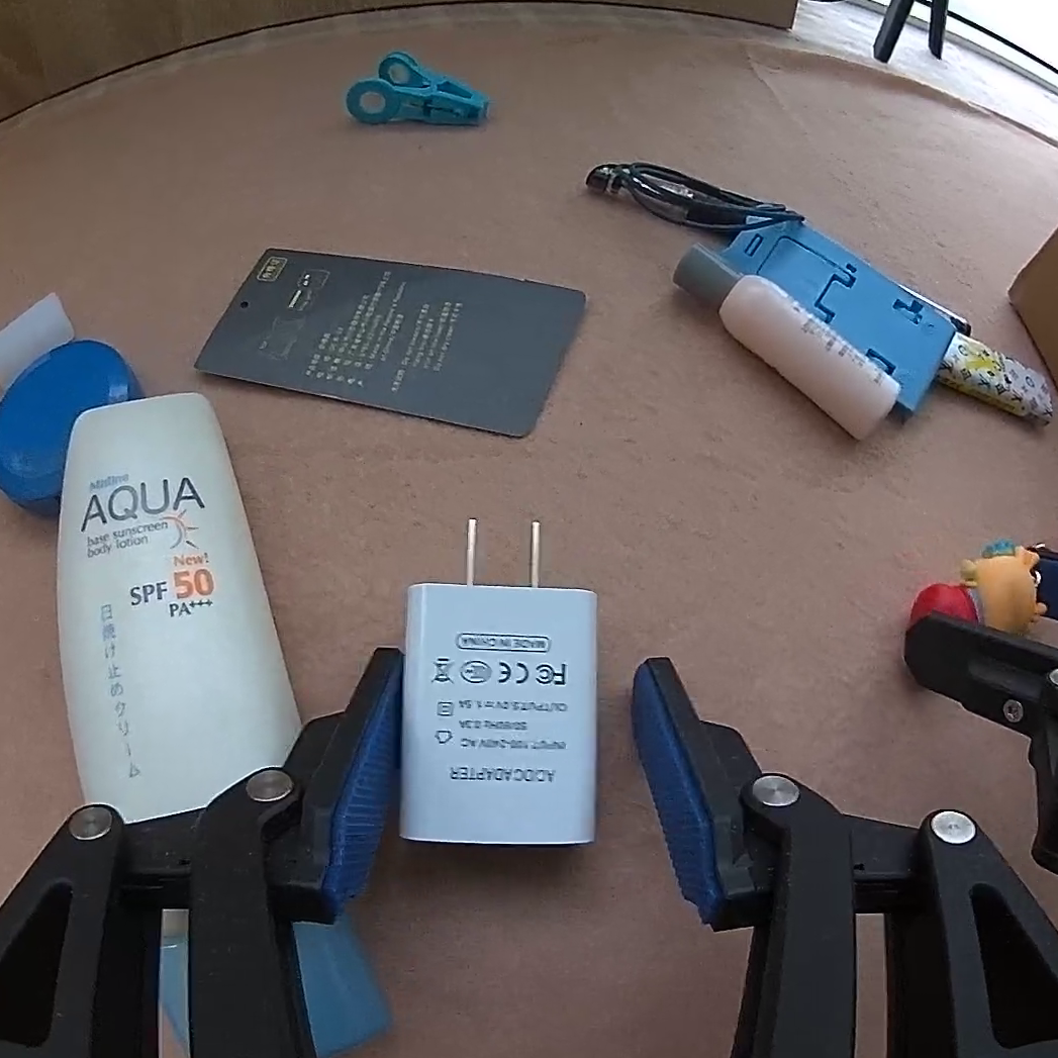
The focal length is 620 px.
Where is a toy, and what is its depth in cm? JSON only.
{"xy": [990, 594], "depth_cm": 12.7}
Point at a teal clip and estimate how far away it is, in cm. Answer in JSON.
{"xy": [414, 104], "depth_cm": 19.5}
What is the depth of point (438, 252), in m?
0.173
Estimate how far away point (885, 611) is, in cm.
13.9
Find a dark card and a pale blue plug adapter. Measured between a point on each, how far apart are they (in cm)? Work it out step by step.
Dark card: at (399, 342), depth ~ 15.8 cm
Pale blue plug adapter: at (500, 715), depth ~ 10.2 cm
Difference across the image ~ 8.4 cm
Depth difference = 15.8 - 10.2 = 5.6 cm
Total distance = sqrt(difference across the image**2 + depth difference**2) = sqrt(8.4**2 + 5.6**2) = 10.1 cm
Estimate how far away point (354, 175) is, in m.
0.187
